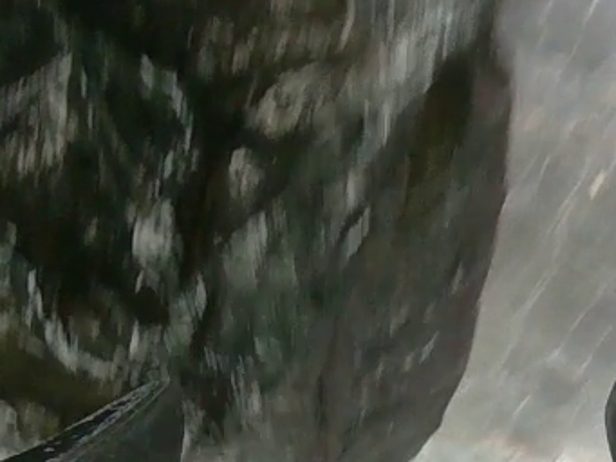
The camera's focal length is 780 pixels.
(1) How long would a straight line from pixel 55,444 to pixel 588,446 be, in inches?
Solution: ~9 inches
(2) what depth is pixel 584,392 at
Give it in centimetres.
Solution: ~28 centimetres
